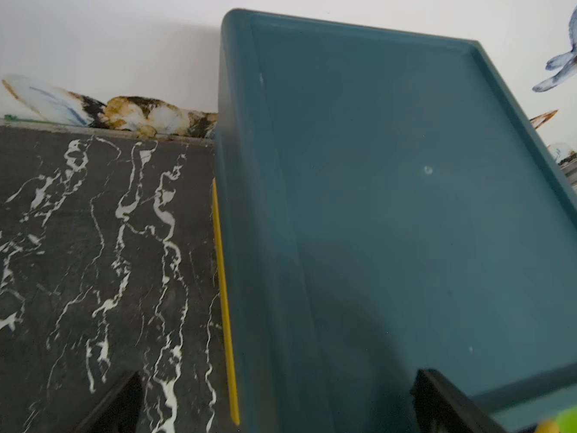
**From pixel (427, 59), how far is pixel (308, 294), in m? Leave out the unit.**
0.169

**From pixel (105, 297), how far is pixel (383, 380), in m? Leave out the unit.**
0.282

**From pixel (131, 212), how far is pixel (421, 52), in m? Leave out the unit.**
0.312

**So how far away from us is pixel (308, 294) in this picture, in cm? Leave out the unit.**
10.5

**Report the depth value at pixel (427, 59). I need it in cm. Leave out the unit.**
19.1

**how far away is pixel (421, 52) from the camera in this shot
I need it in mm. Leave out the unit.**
193

